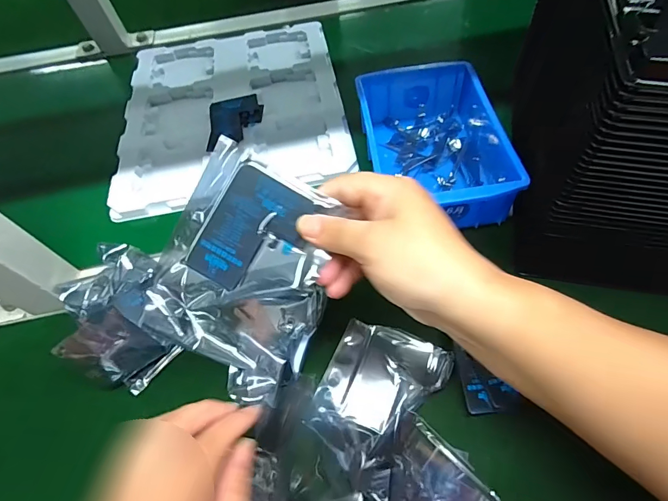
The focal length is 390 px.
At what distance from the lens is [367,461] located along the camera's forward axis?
0.934 ft

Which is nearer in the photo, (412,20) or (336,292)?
(336,292)

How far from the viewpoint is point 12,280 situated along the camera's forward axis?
377 millimetres

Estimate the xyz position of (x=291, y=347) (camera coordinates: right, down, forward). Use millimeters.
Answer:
(-36, 83, 338)

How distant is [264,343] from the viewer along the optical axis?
0.334 metres

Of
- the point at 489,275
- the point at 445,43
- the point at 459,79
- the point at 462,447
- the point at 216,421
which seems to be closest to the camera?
the point at 489,275

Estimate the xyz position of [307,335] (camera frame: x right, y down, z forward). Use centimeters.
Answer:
(-2.2, 7.4, 34.4)

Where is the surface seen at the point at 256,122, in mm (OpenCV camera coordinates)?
(-95, -160, 500)

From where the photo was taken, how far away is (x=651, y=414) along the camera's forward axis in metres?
0.182

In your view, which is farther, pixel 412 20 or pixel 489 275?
pixel 412 20

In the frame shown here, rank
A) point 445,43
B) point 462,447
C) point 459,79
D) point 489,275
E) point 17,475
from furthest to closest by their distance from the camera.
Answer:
point 445,43
point 459,79
point 17,475
point 462,447
point 489,275

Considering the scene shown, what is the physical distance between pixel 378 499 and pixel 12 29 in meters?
1.017

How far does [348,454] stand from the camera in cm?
28.9

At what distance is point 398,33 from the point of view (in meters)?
0.616

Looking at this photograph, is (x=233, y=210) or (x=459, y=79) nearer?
(x=233, y=210)

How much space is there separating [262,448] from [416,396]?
123 mm

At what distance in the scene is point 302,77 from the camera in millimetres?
550

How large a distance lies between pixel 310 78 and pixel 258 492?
0.484 meters

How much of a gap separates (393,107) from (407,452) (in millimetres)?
373

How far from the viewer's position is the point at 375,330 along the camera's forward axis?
331 millimetres

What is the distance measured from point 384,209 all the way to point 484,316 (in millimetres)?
77

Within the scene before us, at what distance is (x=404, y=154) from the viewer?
44.0cm

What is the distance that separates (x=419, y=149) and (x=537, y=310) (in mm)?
298
